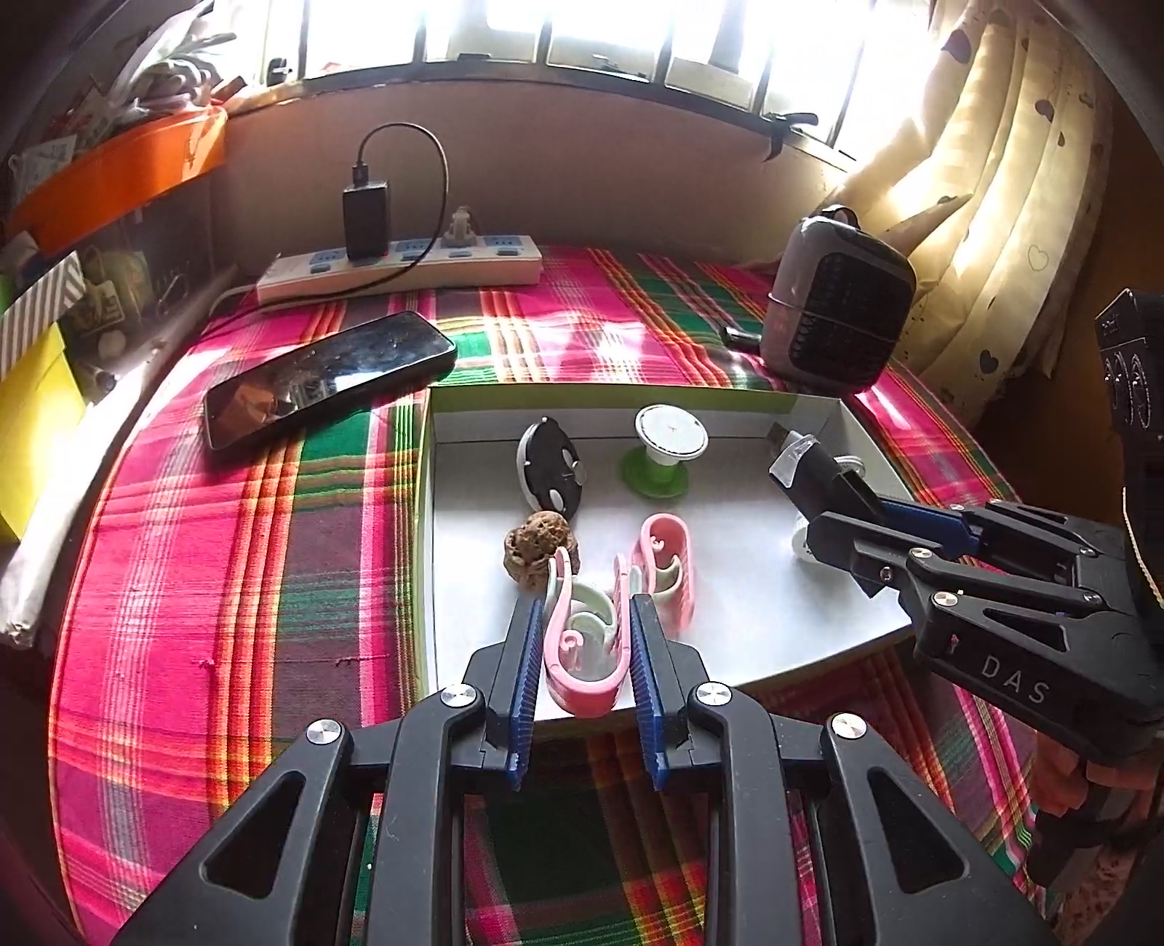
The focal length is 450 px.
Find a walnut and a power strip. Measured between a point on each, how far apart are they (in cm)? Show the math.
Walnut: pixel (543, 533), depth ≈ 15.4 cm
Power strip: pixel (495, 260), depth ≈ 33.6 cm
Difference in the image plane ≈ 21.8 cm
Depth difference = 33.6 - 15.4 = 18.2 cm
Distance = √(difference in the image plane² + depth difference²) = √(21.8² + 18.2²) = 28.4 cm
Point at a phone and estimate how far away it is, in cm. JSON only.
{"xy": [401, 353], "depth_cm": 24.8}
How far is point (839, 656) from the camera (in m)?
0.135
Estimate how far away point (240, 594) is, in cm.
14.5
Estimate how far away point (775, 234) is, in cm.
50.9
